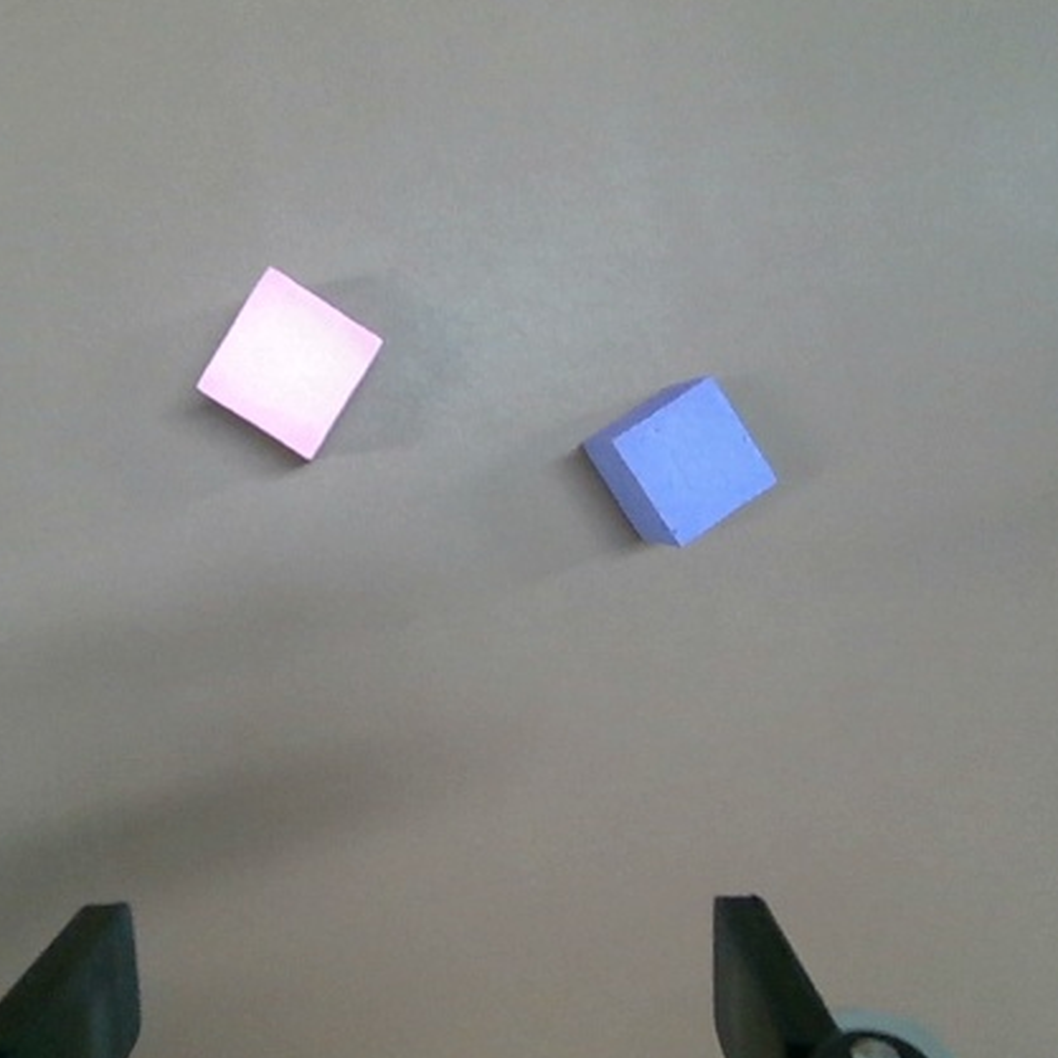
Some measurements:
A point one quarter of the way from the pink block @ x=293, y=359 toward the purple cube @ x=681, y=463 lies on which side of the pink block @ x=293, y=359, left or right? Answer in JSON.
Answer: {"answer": "right"}
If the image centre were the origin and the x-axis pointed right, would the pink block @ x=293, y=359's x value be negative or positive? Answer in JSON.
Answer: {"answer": "negative"}
